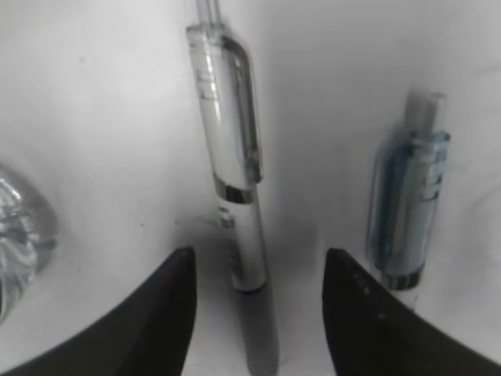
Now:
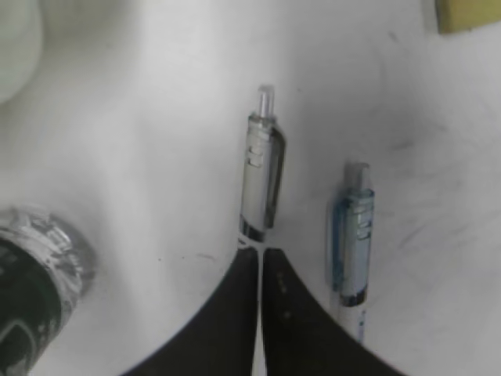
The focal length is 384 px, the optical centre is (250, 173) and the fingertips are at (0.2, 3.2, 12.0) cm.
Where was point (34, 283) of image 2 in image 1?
out of view
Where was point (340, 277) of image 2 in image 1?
[386, 252]
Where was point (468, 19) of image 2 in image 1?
out of view
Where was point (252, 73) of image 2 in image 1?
out of view
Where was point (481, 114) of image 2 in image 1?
out of view
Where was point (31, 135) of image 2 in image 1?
out of view
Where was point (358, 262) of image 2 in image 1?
[417, 232]
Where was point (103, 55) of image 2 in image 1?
out of view
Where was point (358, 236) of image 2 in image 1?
[421, 196]
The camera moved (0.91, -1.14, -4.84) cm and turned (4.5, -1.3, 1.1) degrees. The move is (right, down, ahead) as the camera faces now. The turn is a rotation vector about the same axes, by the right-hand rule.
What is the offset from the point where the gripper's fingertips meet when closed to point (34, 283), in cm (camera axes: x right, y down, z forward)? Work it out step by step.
Match in image 1: out of view, so can't triangulate
Estimated depth ≈ 14.8 cm
Right of the camera = (x - centre x) · depth / focal length = (34 - 250) · 14.8 / 384 = -8.3 cm
Down from the camera = (y - centre y) · depth / focal length = (283 - 173) · 14.8 / 384 = 4.2 cm
Offset = (right, down, depth) - fingertips = (-8.3, 4.2, 14.8) - (0.2, 3.2, 12.0) = (-8.5, 1.0, 2.8) cm
Between the fingers? no
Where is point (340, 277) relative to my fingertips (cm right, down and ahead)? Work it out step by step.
Match in image 1: (386, 252)
Lens distortion: small
Without the rotation = (386, 252) rotated by (-4.5, 1.3, -1.1) degrees = (400, 282)
Shift in x = 400 - 340 = 60 px
Pixels from centre = 400 - 250 = 150 px
Depth = (focal length · move right - pixels from centre · move ahead) / shift = (384 · 0.91 - 150 · (-4.84)) / 60 = (349.44 - (-726)) / 60 = 1075.44 / 60 = 17.9 cm
Right of the camera = (x - centre x) · depth / focal length = (340 - 250) · 17.9 / 384 = 4.2 cm
Down from the camera = (y - centre y) · depth / focal length = (277 - 173) · 17.9 / 384 = 4.8 cm
Offset = (right, down, depth) - fingertips = (4.2, 4.8, 17.9) - (0.2, 3.2, 12.0) = (4.0, 1.6, 5.9) cm
Between the fingers? no
